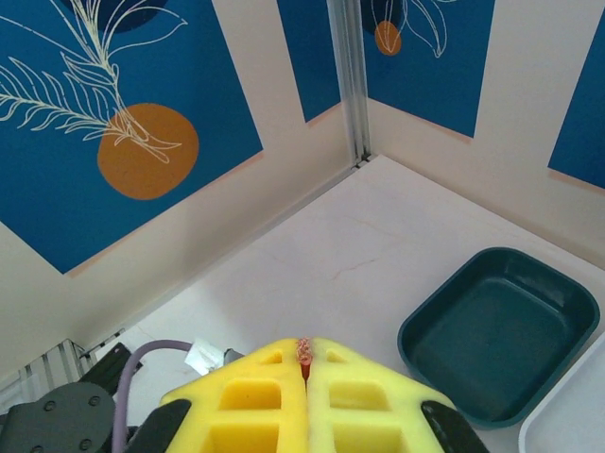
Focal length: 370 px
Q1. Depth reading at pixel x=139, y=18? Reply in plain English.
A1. Its depth is about 490 millimetres.

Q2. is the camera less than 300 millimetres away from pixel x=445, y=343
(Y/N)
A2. N

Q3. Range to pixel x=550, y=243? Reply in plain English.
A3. It's roughly 611 millimetres from the lens.

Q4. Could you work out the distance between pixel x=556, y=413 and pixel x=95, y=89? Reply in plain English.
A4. Close to 719 millimetres.

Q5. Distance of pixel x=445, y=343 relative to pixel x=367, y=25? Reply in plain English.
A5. 555 millimetres or so.

